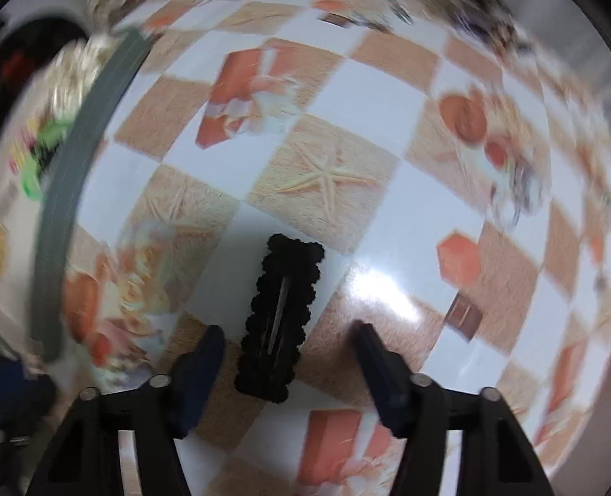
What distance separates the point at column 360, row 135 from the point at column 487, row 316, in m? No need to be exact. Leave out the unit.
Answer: 0.14
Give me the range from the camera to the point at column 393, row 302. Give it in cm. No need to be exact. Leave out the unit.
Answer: 13
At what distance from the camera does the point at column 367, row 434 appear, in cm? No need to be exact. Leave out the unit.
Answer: 12
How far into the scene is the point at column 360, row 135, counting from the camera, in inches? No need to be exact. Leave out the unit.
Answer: 6
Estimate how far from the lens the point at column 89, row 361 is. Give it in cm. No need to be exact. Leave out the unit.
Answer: 12
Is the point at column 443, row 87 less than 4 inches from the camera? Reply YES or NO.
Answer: NO
